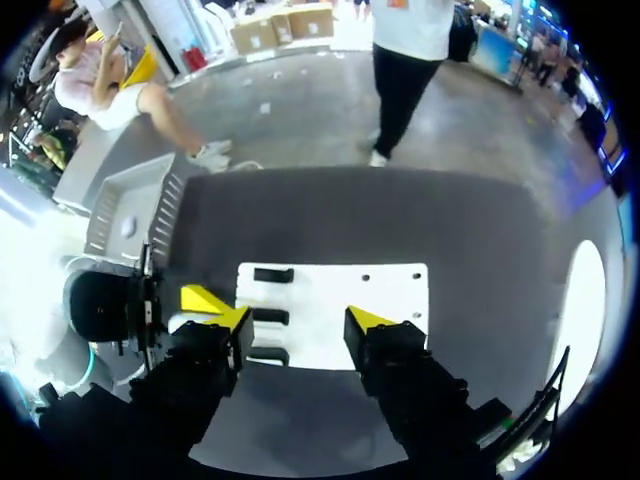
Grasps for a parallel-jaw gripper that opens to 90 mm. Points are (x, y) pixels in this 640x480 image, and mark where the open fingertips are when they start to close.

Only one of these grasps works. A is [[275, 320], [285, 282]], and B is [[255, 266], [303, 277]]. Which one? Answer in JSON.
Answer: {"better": "B", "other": "finger_hits_object"}

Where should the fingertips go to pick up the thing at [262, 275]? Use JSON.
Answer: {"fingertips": [[276, 290], [278, 263]]}

